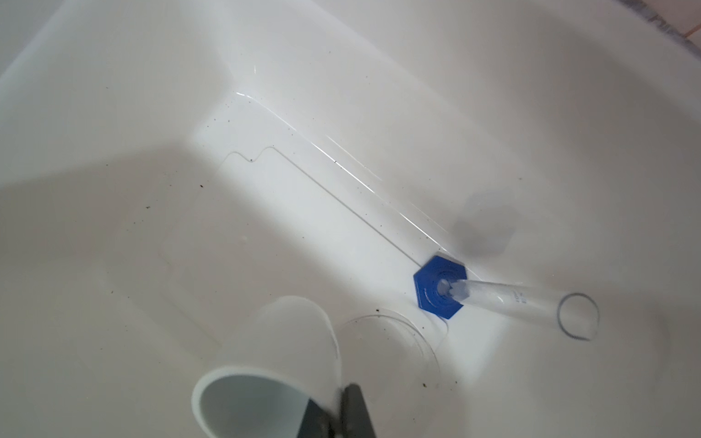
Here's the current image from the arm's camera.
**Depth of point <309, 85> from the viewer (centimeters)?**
It's about 18.3 cm away.

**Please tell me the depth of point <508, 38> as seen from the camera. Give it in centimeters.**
It's about 9.0 cm away.

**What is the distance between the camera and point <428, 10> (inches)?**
Around 3.9 in.

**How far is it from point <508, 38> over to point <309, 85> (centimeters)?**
approx 11.9 cm

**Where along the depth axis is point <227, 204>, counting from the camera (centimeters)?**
Close to 23.8 cm.

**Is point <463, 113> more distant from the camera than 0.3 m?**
no

